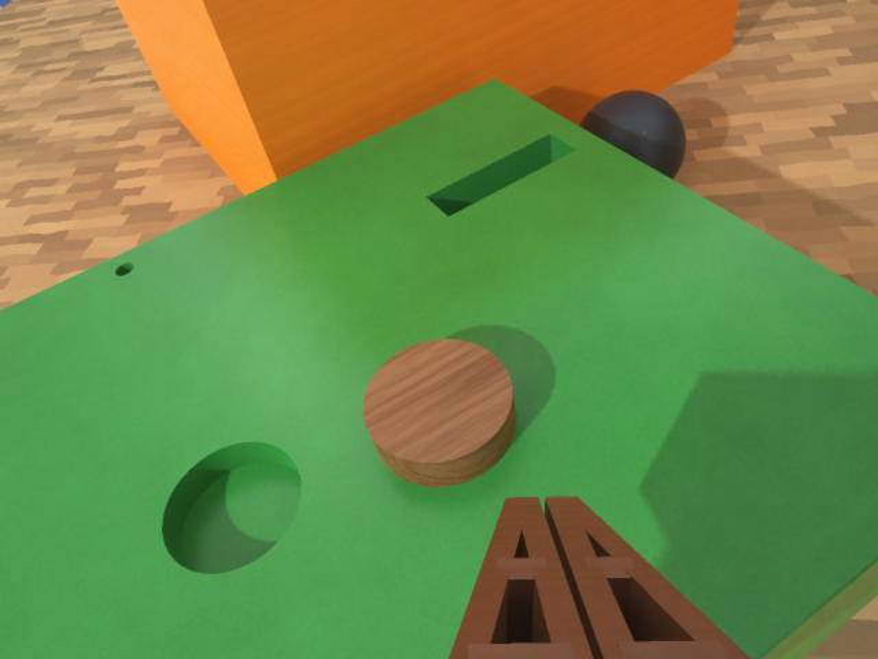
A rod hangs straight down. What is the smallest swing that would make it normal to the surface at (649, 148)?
Around 61°
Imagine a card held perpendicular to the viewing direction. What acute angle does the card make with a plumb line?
Around 47°
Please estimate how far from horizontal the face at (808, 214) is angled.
Around 0°
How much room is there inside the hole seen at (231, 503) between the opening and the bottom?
Around 9 mm
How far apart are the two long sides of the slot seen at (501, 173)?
Around 13 mm
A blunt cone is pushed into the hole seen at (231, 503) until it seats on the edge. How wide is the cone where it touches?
Around 30 mm
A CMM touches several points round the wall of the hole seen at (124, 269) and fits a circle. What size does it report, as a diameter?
Around 6 mm
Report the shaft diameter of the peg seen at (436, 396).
Around 32 mm
